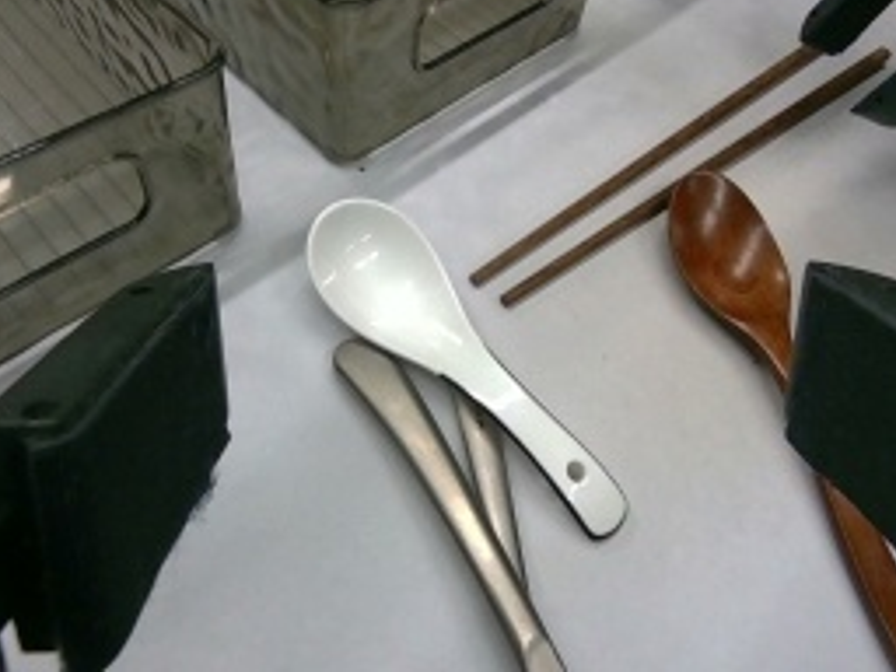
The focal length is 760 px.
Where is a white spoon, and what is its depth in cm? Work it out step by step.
Pixel: (379, 274)
Edges: (319, 216), (621, 518)
Span in the image = √((621 − 319)² + (518 − 216)²) = 427 px
Real span ≈ 13.4 cm
Depth = focal length × real span / span in the image = 760 × 13.4 / 427 = 23.9 cm
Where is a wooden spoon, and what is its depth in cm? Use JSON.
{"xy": [729, 257], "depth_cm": 27.1}
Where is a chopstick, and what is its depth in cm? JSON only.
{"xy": [558, 267], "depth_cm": 28.0}
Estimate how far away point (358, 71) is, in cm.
26.1
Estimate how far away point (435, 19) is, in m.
0.354
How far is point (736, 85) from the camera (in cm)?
35.4
